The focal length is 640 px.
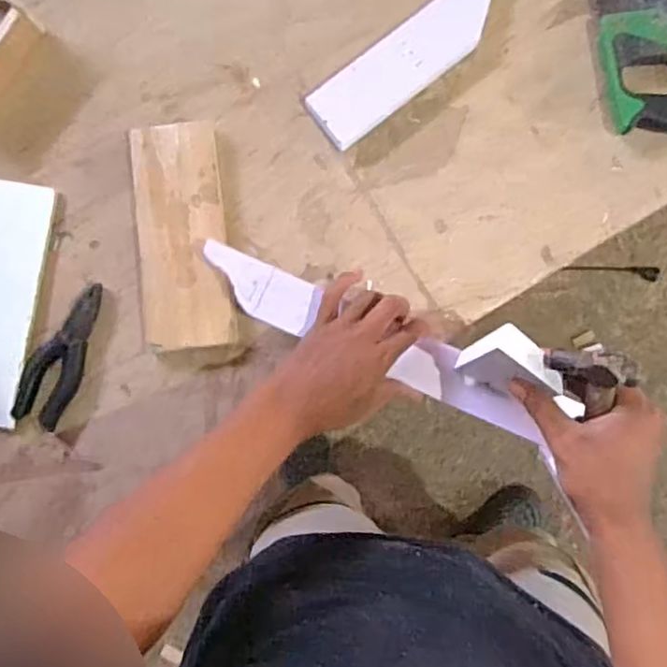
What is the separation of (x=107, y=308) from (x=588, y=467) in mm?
463

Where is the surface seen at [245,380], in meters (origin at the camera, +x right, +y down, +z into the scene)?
(-0.087, 0.047, 0.657)

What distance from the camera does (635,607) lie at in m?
0.43

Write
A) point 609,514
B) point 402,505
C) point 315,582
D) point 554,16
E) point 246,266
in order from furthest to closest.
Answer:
1. point 402,505
2. point 554,16
3. point 246,266
4. point 315,582
5. point 609,514

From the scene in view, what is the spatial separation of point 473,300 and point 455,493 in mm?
828

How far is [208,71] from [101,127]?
0.12 m

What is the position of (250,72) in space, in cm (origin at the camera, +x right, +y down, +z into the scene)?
(-8.4, -27.0, 66.3)

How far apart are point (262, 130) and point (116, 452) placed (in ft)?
1.16

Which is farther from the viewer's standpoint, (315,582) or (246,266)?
(246,266)

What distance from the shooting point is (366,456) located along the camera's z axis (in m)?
1.37

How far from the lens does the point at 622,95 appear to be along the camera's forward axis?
0.63 m

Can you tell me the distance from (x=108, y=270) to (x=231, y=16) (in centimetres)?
29.2

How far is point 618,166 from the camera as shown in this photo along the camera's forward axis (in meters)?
0.65

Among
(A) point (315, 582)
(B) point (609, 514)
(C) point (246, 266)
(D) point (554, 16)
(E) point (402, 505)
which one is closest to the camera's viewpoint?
(B) point (609, 514)

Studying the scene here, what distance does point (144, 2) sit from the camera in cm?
67.0

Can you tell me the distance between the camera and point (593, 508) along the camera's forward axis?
1.476 ft

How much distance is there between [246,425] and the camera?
1.615 feet

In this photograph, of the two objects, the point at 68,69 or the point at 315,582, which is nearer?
the point at 315,582

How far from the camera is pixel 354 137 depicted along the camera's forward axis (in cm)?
64.7

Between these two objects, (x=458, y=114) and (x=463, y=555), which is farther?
(x=458, y=114)

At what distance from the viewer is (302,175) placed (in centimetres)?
65.5

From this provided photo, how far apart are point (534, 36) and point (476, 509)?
99.1cm

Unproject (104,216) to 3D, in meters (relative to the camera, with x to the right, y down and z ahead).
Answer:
(-0.227, -0.118, 0.653)
